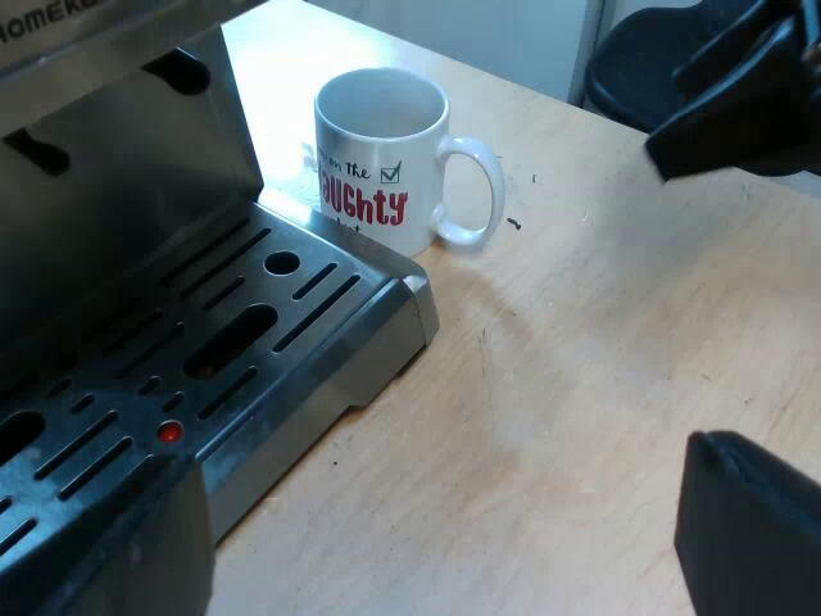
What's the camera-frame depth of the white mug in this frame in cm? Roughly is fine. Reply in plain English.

From the viewpoint of this photo, the white mug is 44 cm away.

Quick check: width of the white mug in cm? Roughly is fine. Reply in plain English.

The width across the white mug works out to 11 cm.

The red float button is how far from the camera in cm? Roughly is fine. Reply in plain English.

The distance between the lens and the red float button is 34 cm.

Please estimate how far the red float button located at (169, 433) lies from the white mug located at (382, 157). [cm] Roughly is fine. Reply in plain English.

The vector from the red float button to the white mug has a length of 19 cm.

